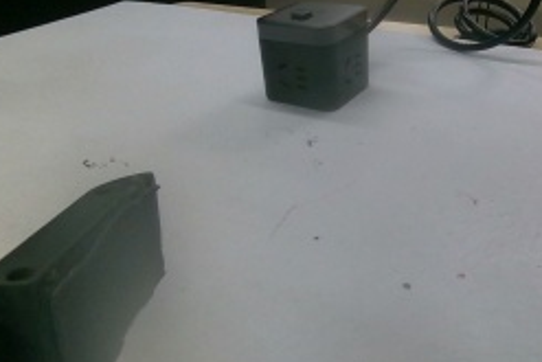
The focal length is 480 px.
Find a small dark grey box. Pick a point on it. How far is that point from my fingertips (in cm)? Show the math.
Where the fingertips would meet: at (363, 189), depth ≈ 11.2 cm
Small dark grey box: at (312, 34), depth ≈ 29.4 cm
Forward = object depth - fingertip depth = 29.4 - 11.2 = 18.2 cm
Right of the fingertips ≈ -1.7 cm
Down from the fingertips ≈ -8.5 cm
Total distance = sqrt(forward^2 + right^2 + down^2) = sqrt(18.2^2 + (-1.7)^2 + (-8.5)^2) = 20.2 cm
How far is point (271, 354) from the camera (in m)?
0.159
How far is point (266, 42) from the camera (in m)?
0.315
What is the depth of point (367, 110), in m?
0.317
